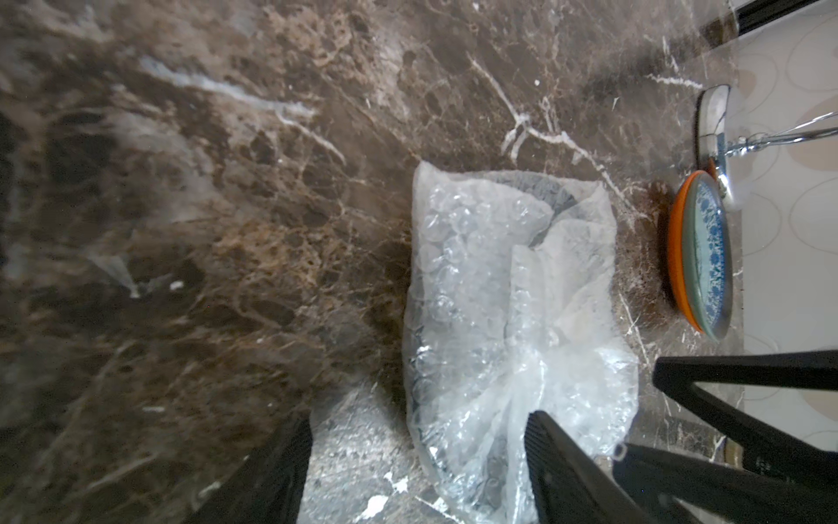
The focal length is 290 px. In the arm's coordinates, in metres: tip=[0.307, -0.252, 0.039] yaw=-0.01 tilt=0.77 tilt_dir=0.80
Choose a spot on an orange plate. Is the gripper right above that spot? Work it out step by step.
Orange plate: at (676, 217)
Spot straight below the gripper: (377, 399)
Error right in the picture: about 0.280 m
Error up in the picture: about 0.097 m
Picture right, in the arm's axes = (cos(yaw), sin(yaw)) = (cos(-0.01), sin(-0.01)) = (1.000, -0.010)
Picture up, in the arm's axes = (-sin(yaw), cos(yaw)) = (0.010, 1.000)
Move = error right * picture right + error up * picture up = 0.280 * (1.000, -0.010) + 0.097 * (0.010, 1.000) = (0.281, 0.094) m
New position = tip + move = (0.307, -0.252) + (0.281, 0.094) = (0.588, -0.158) m
Length of the move = sqrt(0.281^2 + 0.094^2) = 0.296 m
Lined up (within 0.02 m)? 0.296 >= 0.02, so no
